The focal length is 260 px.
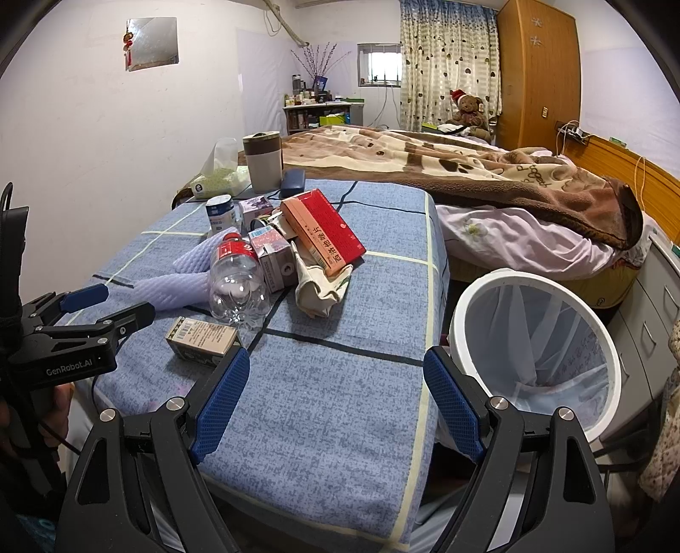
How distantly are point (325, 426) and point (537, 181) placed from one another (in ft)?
3.600

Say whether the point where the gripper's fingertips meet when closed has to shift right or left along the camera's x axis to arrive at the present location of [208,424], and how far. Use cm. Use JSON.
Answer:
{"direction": "left", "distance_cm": 4.2}

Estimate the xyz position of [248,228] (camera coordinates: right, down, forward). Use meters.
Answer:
(-0.136, -0.088, 0.404)

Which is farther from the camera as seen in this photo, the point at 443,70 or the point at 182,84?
the point at 443,70

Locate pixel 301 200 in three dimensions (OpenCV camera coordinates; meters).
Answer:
(-0.039, -0.104, 0.318)

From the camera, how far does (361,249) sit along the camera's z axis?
1.044ft

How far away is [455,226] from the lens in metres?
0.584

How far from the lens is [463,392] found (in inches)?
3.08

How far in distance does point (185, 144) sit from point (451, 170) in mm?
1530

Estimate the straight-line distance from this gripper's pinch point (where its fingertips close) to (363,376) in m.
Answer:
0.091

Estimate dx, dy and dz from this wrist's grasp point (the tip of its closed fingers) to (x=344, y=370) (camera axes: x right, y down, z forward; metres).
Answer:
(0.008, 0.037, 0.083)

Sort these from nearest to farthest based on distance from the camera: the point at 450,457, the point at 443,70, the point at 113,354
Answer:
the point at 113,354
the point at 450,457
the point at 443,70

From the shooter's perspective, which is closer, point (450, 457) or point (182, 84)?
point (450, 457)

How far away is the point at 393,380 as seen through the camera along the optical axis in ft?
0.662

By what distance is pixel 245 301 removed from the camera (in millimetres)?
222

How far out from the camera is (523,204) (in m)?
0.552

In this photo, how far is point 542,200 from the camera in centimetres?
55.5

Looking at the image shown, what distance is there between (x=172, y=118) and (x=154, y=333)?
1.581 metres

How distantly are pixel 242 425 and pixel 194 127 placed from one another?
182.2 centimetres

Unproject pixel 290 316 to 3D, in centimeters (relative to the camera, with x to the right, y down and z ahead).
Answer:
(-4.3, 3.4, 26.4)

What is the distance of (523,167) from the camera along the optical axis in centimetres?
77.1

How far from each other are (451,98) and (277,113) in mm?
1737

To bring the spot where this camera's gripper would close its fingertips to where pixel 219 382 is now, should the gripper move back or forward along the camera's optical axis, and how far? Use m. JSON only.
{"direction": "back", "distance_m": 0.044}

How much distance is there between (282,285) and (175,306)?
132 millimetres

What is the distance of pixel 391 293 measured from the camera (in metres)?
0.284

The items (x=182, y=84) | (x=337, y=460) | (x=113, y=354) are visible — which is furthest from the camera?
(x=182, y=84)
